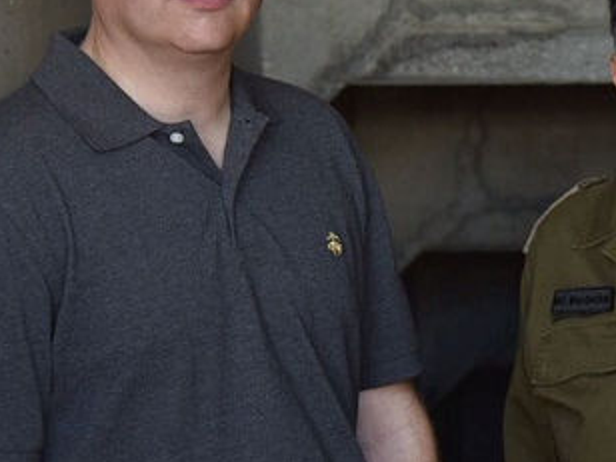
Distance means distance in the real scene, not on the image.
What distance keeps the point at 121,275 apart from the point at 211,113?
26cm

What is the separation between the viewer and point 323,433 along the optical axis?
2.18m

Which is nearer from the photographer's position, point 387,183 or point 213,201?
point 213,201

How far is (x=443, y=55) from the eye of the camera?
388cm

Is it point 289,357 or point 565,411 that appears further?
point 565,411

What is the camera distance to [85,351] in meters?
2.03

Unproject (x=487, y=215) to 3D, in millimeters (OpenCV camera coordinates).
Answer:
(409, -38, 4613)

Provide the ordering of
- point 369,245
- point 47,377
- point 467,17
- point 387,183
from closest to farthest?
point 47,377 < point 369,245 < point 467,17 < point 387,183

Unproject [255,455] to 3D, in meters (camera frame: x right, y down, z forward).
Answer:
(-0.05, 0.23, 2.10)

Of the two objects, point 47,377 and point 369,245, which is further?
point 369,245

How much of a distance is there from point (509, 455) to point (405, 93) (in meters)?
1.85

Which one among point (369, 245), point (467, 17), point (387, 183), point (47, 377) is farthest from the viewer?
point (387, 183)

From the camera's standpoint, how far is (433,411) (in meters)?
5.32

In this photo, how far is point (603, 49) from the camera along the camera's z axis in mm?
3832

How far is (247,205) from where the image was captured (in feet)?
7.16

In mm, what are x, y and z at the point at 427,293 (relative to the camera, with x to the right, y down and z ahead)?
(310, 162, 5269)

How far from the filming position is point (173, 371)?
207 cm

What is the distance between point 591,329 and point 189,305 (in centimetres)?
76

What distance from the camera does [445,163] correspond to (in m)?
4.64

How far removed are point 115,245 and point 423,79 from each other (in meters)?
1.91

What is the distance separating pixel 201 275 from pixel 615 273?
0.78 meters

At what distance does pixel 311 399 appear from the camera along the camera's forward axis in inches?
85.3

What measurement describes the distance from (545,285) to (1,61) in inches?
30.5
